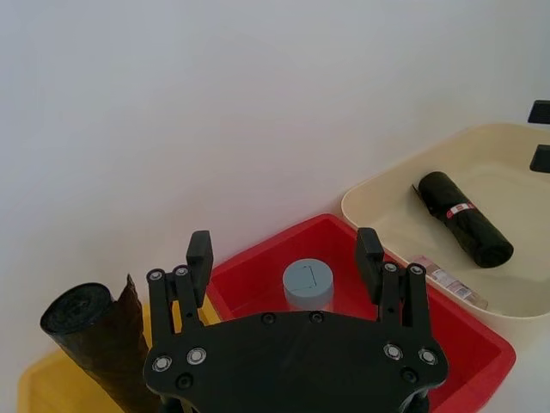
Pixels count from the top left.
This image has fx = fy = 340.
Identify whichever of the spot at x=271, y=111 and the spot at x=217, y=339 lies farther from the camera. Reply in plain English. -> The spot at x=271, y=111, I'd say.
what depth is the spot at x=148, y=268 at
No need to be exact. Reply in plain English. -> About 36 cm from the camera.
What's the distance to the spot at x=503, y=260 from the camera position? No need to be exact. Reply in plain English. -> It's roughly 40 cm from the lens.
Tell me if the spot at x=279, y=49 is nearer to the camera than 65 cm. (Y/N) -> Y
